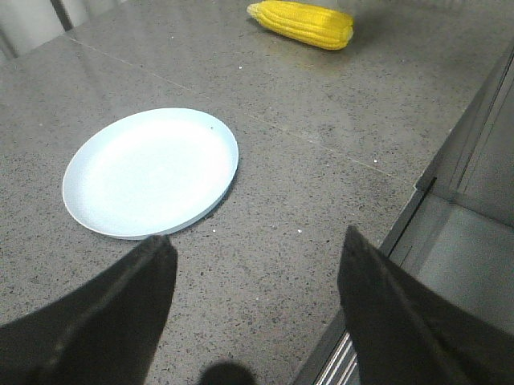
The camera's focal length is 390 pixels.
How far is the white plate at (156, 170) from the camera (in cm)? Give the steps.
Real size ≈ 18.0 cm
Edges: (63, 191), (238, 156)
Apparent size = √((238 - 63)² + (191 - 156)²) = 178 px
Depth = focal length · real size / apparent size = 390 · 18.0 / 178 = 39.4 cm
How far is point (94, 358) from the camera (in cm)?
7.5
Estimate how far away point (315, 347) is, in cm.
29.6
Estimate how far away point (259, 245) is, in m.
0.359
